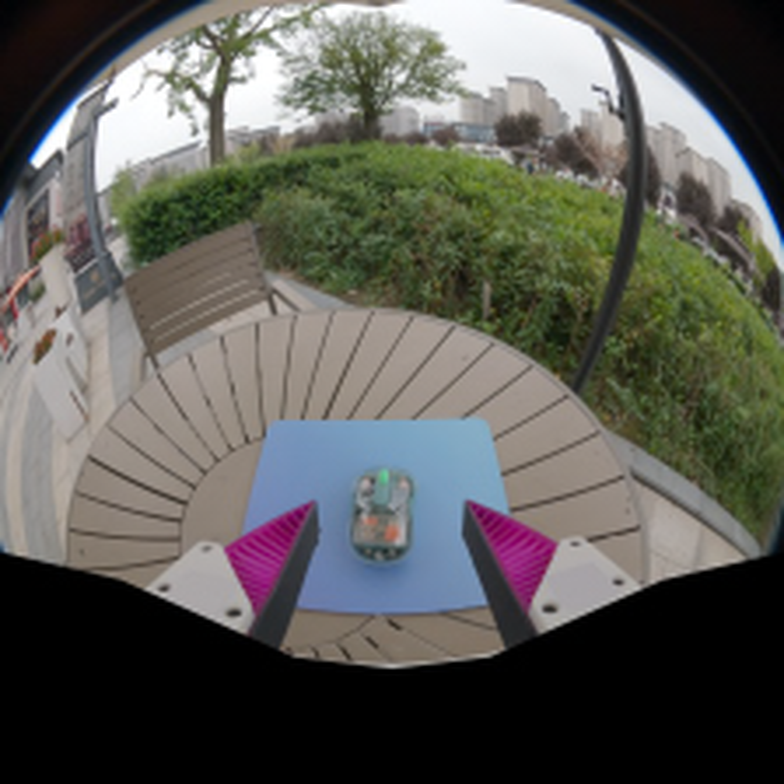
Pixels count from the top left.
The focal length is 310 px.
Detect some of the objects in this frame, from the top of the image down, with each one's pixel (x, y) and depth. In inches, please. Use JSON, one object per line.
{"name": "brown slatted chair", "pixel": [204, 281], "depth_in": 31.3}
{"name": "blue mouse pad", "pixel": [453, 463], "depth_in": 12.3}

